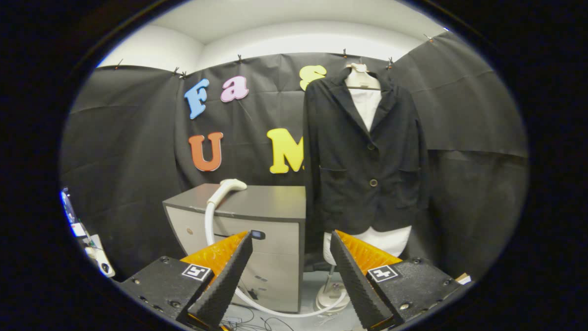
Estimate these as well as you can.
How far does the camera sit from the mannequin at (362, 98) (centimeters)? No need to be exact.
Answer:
46 cm
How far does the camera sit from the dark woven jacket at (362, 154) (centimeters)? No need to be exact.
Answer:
45 cm
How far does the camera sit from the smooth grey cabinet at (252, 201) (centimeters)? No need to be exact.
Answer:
51 cm
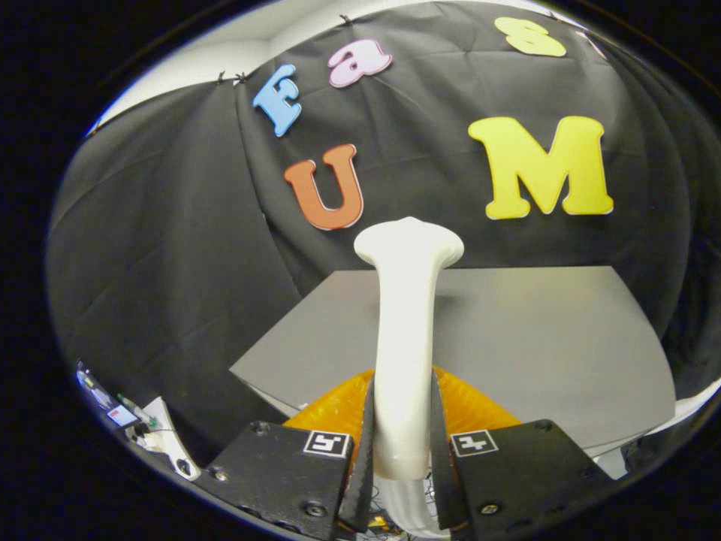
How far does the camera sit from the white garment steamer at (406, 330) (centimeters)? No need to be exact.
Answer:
13 cm
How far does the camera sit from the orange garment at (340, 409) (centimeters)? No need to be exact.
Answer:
9 cm
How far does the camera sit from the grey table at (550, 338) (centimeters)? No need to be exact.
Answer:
19 cm
